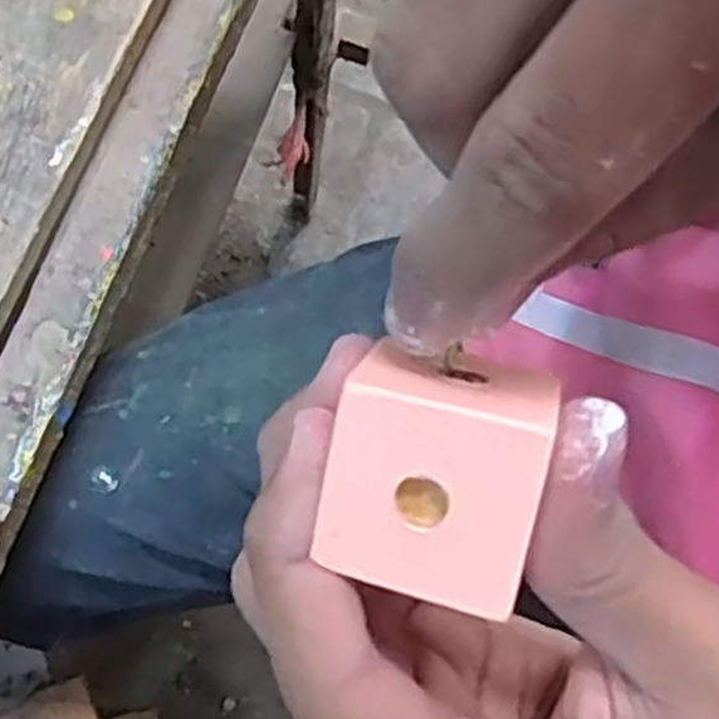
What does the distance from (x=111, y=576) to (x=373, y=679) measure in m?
0.319

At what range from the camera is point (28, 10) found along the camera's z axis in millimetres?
388

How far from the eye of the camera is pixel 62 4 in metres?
0.390

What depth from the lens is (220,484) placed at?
0.417 metres

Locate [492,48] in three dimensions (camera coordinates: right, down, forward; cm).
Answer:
(1.6, -3.8, 11.8)

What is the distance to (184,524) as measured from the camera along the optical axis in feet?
1.395

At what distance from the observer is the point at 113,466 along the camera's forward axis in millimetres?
420

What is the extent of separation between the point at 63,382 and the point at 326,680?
0.918 feet

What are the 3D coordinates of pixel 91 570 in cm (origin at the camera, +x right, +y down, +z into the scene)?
(-12.6, 9.8, 43.1)

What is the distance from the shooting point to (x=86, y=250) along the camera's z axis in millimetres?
393

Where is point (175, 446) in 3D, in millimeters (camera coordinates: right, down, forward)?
(-83, 39, 416)

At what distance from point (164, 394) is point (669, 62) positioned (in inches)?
13.73

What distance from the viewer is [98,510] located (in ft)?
1.388

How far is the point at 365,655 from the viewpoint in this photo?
0.462 ft

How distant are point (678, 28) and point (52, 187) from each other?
1.058 ft

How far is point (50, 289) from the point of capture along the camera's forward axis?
0.389 metres
